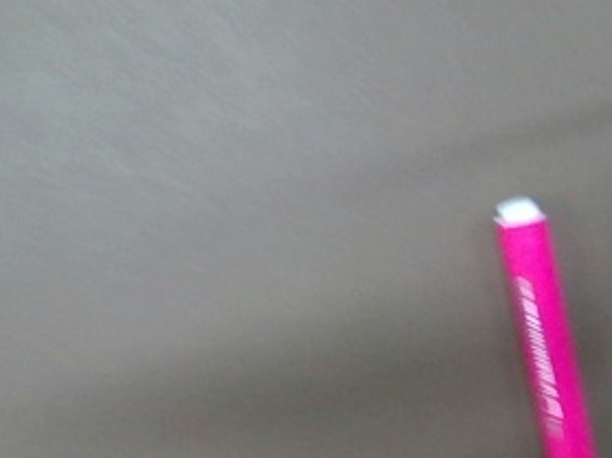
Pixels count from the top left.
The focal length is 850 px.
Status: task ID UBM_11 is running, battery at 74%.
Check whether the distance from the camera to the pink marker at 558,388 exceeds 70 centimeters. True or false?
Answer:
false
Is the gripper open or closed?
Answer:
I can't tell, because no gripper fingers are visible in the photo.
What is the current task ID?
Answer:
The current task ID is UBM_11.
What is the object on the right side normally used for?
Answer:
Writing or drawing
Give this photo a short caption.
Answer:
Pink marker on a plain grey surface
